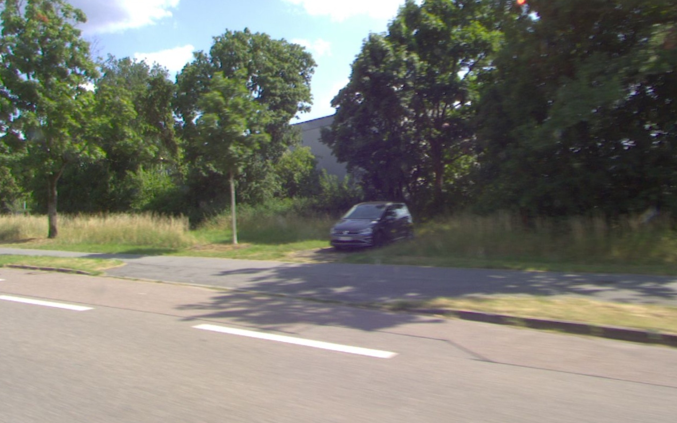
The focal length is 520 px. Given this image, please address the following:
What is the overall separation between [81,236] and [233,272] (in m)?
15.7

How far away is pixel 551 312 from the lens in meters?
7.48

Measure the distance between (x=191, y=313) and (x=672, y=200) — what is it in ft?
44.0

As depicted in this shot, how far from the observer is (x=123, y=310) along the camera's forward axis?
8.91 meters

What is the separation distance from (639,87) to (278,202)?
26.1 meters

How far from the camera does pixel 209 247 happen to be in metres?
20.3

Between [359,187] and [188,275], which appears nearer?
[188,275]

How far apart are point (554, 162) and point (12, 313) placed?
1465 cm

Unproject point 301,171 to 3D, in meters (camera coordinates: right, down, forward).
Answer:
(-3.01, -3.13, 42.90)

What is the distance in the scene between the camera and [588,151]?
15915mm

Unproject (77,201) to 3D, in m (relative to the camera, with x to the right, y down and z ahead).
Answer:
(-26.34, -0.97, 54.31)

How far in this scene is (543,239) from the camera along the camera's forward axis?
14.3 metres

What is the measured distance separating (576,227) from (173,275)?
10789 mm

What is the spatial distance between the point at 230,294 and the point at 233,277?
2.44 m

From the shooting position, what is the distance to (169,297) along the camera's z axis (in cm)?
1032

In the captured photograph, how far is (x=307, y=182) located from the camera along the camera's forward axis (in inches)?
1676

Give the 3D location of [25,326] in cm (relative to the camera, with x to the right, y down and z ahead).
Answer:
(-442, 156, 762)

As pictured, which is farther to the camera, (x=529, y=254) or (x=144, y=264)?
(x=144, y=264)

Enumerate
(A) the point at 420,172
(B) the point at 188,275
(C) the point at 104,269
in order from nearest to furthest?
(B) the point at 188,275 → (C) the point at 104,269 → (A) the point at 420,172

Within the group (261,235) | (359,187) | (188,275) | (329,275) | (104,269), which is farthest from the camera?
(359,187)

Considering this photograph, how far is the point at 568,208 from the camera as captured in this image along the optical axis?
1584 cm

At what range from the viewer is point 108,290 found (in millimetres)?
11236

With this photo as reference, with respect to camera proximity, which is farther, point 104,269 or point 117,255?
point 117,255
